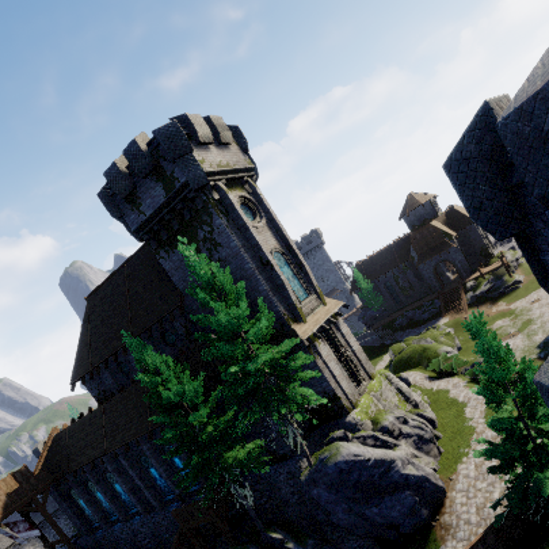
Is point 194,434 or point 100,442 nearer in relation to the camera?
point 194,434

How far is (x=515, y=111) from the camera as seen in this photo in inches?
218

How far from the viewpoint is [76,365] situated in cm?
3774

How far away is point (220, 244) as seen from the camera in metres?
27.3

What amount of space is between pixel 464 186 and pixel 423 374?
34.1m

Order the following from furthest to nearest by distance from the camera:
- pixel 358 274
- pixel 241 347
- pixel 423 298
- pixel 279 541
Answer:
1. pixel 358 274
2. pixel 423 298
3. pixel 279 541
4. pixel 241 347

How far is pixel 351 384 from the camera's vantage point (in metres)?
27.8

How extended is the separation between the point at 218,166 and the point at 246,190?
2.69 meters

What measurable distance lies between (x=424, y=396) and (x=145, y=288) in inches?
920

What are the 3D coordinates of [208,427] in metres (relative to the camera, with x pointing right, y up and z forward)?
(-3.48, -8.27, 23.14)

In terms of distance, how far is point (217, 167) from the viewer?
27999 mm

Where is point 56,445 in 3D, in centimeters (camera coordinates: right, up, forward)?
(-1861, -1494, 3889)

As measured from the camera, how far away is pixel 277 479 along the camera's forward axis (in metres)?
25.7

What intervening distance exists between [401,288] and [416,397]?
3665cm

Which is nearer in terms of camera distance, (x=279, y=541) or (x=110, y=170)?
(x=279, y=541)

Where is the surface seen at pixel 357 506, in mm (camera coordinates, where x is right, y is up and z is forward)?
(4320, -12138, 21129)

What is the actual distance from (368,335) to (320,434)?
34.9m

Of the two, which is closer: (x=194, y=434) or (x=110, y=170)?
(x=194, y=434)

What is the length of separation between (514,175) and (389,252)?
60.4 meters

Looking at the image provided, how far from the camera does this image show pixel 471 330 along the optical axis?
1658cm

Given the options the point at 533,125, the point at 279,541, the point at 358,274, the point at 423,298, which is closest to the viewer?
the point at 533,125

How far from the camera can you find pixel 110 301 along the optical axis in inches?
1422

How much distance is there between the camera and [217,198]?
27138mm
